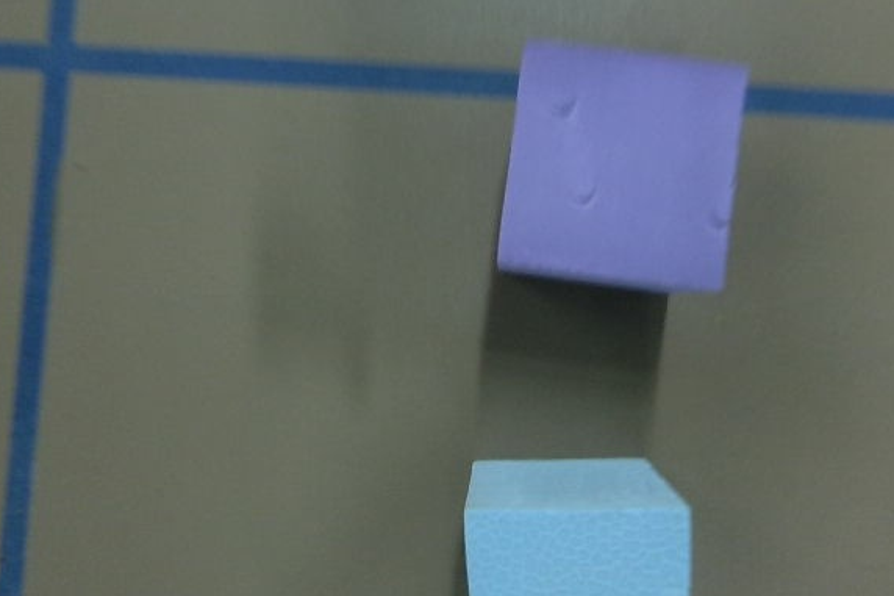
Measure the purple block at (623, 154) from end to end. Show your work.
Actual size ~ 6.8 cm
Edge pixels: (608, 284), (636, 54)
Size in pixels = sqrt((636 - 608)**2 + (284 - 54)**2) = 232 px
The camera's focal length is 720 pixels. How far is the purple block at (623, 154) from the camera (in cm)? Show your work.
Distance from the camera = focal length * actual size / size in pixels = 720 * 6.8 / 232 = 21.1 cm
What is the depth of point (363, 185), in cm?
27.3
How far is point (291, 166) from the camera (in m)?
0.275
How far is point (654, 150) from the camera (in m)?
0.211
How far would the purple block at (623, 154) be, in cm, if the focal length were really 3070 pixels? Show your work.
Distance from the camera = focal length * actual size / size in pixels = 3070 * 6.8 / 232 = 90.0 cm
